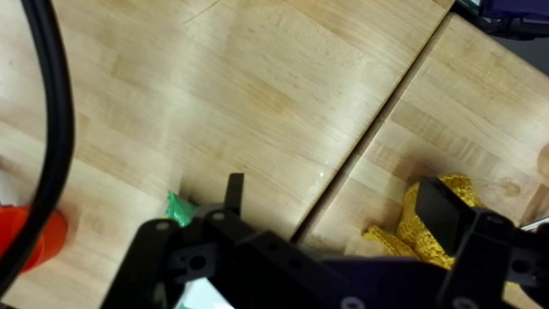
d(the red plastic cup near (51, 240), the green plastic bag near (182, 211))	15.6 centimetres
